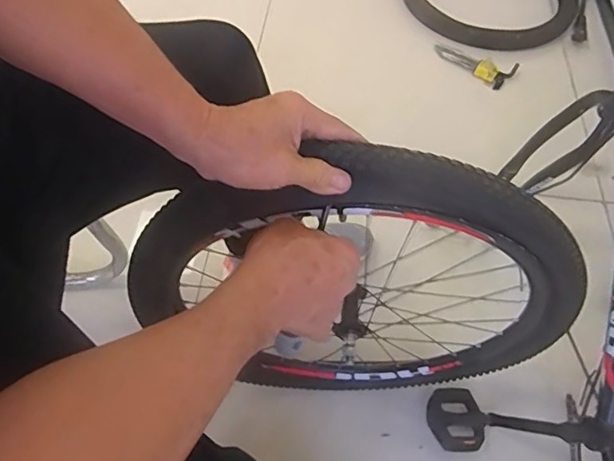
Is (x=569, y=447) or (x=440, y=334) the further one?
(x=569, y=447)

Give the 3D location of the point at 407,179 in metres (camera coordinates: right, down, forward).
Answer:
(0.083, -0.042, 0.426)

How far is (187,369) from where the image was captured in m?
0.296

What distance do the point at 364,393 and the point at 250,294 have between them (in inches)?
21.67

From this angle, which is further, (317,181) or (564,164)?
(564,164)

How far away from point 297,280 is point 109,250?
56.4cm

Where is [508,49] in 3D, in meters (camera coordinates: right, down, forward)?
(0.506, -0.453, 1.300)

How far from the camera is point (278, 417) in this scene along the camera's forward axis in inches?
31.55

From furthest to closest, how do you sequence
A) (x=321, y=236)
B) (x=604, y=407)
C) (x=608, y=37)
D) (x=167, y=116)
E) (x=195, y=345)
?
(x=608, y=37) > (x=604, y=407) > (x=321, y=236) > (x=167, y=116) > (x=195, y=345)

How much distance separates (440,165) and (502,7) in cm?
125.0

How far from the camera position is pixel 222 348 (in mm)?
317

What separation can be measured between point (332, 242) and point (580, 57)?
1225mm

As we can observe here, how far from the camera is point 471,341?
697 mm

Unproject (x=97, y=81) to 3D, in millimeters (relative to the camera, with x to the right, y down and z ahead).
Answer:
(-141, -100, 348)

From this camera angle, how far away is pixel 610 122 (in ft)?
2.508

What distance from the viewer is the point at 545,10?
143.7 cm

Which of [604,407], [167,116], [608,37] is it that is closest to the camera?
[167,116]

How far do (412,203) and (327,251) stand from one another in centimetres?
9.3

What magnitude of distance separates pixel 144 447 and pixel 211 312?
0.299 feet

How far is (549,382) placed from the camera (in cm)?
84.0

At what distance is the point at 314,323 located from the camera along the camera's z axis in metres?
0.422

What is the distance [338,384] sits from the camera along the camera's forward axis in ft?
2.725
